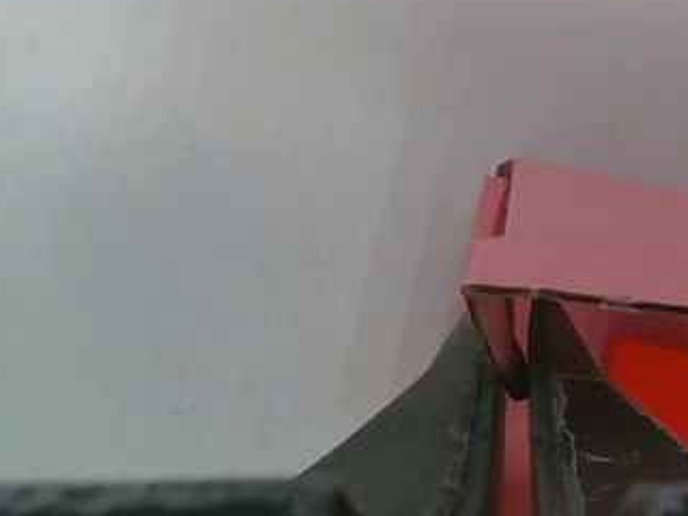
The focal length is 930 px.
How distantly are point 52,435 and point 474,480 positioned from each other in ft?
0.54

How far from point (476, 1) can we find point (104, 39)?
92 millimetres

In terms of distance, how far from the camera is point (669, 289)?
0.373 feet

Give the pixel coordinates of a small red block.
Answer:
[665,392]

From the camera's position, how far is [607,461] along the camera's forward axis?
0.266 feet

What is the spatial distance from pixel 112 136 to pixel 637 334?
0.13 meters

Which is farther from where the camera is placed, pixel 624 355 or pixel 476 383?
pixel 624 355

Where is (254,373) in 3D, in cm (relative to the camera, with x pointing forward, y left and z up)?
(22.2, 1.9, -2.6)

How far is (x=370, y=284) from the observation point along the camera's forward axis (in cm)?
22.2

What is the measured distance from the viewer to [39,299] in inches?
9.06

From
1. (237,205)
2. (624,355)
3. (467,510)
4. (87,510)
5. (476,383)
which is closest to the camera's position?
(87,510)

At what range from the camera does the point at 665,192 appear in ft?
0.70

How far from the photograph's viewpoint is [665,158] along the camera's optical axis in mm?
220

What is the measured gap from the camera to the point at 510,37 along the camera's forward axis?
8.98 inches

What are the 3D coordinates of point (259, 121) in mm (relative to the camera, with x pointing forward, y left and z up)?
(231, 20, 33)

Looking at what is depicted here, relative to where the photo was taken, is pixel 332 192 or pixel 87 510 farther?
pixel 332 192

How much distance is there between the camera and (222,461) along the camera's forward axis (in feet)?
0.72
